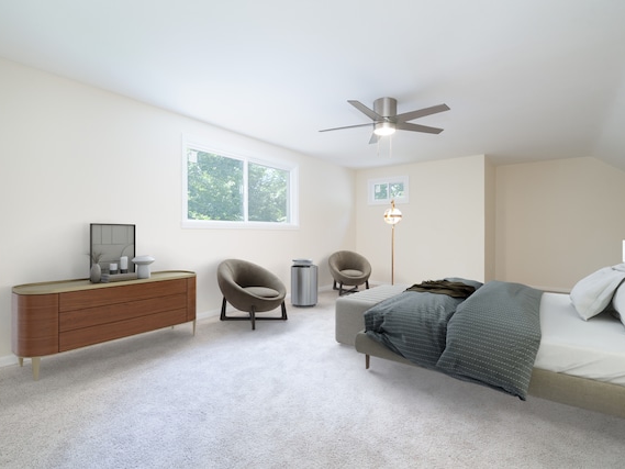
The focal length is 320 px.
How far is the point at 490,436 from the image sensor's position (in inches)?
70.0

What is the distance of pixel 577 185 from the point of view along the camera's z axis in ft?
19.4

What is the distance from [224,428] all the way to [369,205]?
6.04 meters

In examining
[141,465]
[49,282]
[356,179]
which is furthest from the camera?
[356,179]

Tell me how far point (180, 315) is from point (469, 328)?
9.46 ft

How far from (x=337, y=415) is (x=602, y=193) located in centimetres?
663

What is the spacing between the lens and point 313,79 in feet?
10.1

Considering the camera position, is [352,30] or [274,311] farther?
[274,311]

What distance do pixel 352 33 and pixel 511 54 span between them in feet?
4.47

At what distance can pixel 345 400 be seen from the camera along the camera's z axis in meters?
2.19

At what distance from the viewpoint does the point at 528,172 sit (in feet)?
20.9

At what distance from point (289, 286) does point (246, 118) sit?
2.92 metres

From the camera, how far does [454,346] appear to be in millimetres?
1912

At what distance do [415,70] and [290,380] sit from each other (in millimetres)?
2911

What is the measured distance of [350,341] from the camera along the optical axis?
3.07 metres

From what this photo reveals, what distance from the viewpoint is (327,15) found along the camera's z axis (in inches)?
86.3

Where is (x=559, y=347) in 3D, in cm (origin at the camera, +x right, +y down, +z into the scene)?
(142, 65, 177)

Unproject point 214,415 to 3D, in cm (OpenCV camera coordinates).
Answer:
(-62, 116, 204)

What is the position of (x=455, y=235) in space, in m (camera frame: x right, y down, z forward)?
(2.85, 0.02, 6.20)

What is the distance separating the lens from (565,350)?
175 centimetres

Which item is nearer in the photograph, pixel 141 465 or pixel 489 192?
pixel 141 465

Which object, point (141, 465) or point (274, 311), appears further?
point (274, 311)

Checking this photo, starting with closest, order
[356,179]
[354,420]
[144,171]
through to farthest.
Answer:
1. [354,420]
2. [144,171]
3. [356,179]
